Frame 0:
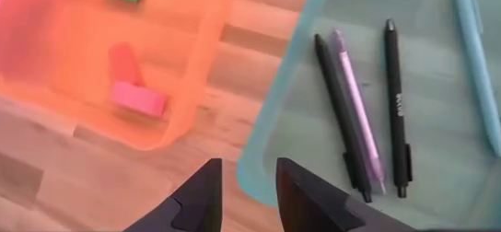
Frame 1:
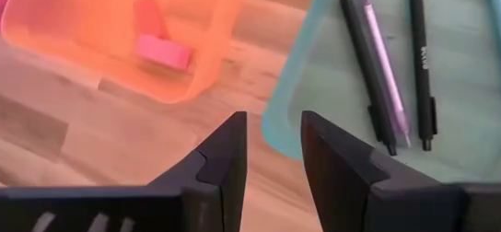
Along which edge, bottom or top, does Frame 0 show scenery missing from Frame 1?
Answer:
top
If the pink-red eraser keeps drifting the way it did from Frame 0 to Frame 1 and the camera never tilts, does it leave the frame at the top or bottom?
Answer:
top
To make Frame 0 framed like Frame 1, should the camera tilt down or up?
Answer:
down
